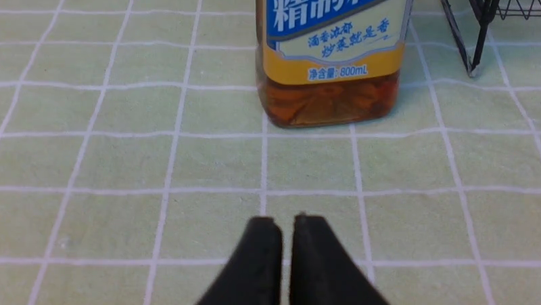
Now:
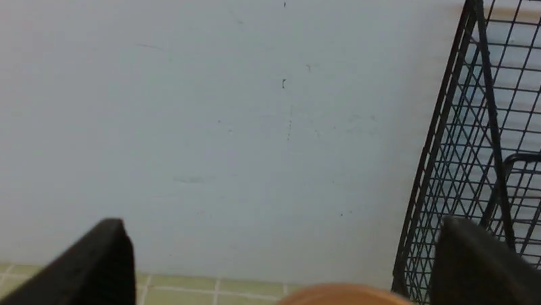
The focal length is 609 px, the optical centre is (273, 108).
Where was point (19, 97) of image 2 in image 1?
out of view
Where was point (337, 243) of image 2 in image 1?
out of view
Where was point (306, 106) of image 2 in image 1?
out of view
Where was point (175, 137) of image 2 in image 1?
out of view
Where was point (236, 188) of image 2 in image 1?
out of view
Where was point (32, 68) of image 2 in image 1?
out of view
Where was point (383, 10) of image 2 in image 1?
out of view
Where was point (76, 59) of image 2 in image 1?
out of view
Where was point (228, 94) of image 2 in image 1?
out of view
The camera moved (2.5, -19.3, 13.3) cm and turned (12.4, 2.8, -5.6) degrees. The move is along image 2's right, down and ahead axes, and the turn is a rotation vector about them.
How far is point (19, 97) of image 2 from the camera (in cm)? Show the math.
Match in image 1: out of view, so can't triangulate
Depth by eye ≈ 36.3 cm
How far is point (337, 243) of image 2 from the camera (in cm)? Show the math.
Match in image 1: out of view, so can't triangulate
Depth by eye ≈ 41.6 cm
